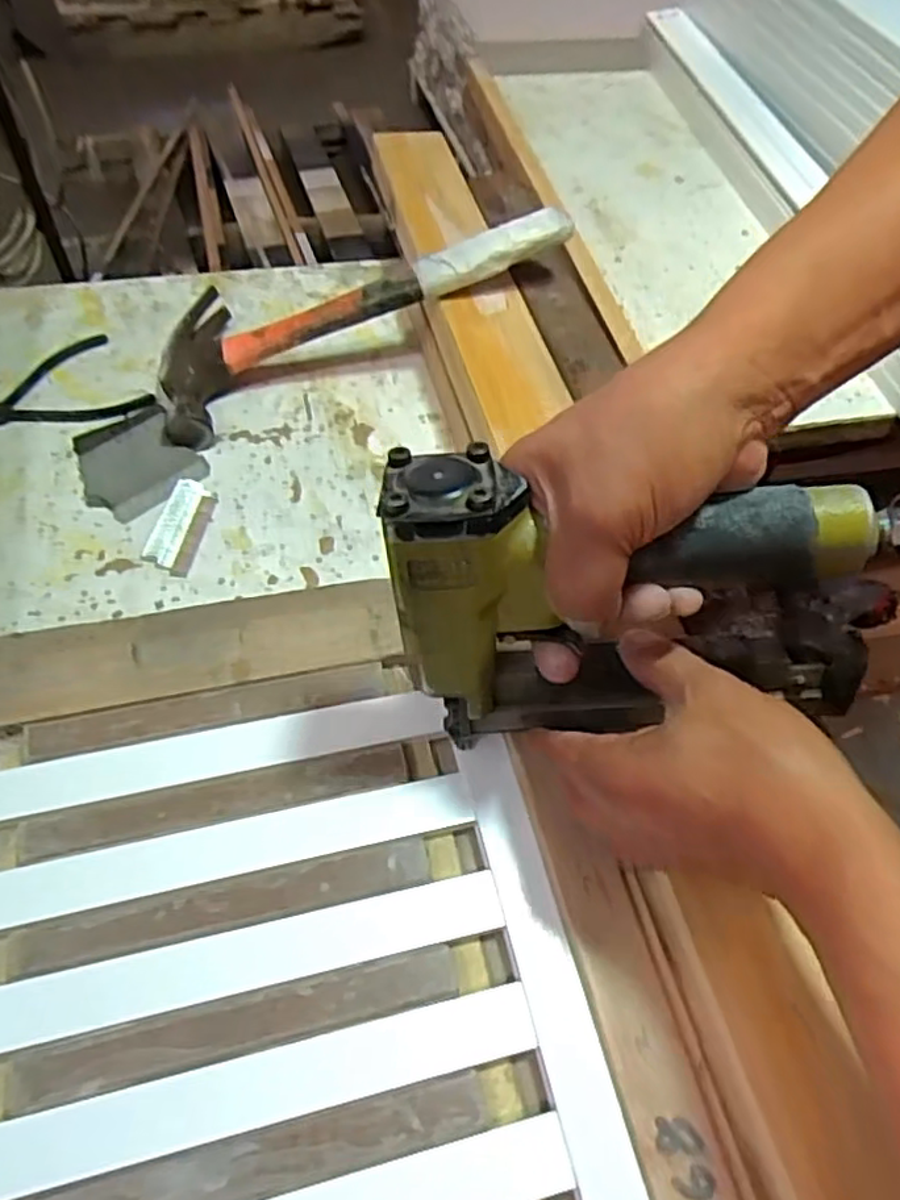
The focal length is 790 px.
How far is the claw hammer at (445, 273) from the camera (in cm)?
54.7
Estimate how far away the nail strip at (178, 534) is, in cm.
48.9
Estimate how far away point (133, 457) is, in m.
0.512
